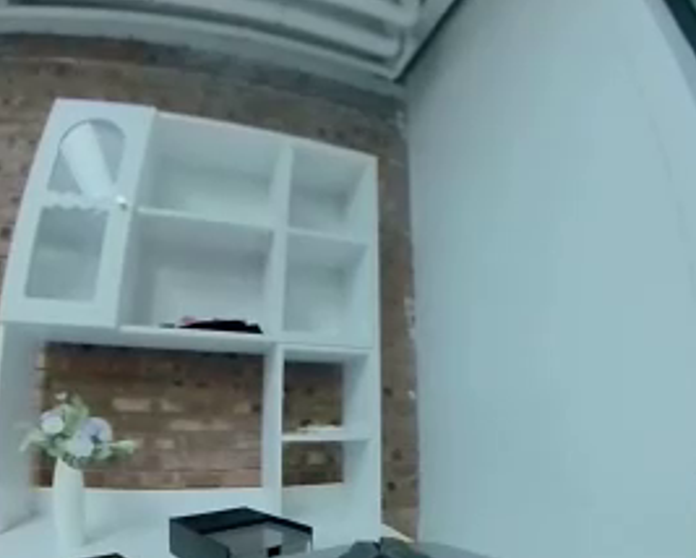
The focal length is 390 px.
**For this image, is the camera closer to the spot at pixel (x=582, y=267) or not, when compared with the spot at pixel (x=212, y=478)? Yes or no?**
Yes.

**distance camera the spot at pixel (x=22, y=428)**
About 82.3 centimeters.

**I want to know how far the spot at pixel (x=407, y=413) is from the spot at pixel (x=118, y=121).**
About 133.7 centimeters.

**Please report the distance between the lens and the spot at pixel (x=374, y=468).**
About 99.9 centimeters.

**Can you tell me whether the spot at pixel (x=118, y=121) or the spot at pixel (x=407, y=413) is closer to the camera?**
The spot at pixel (x=118, y=121).

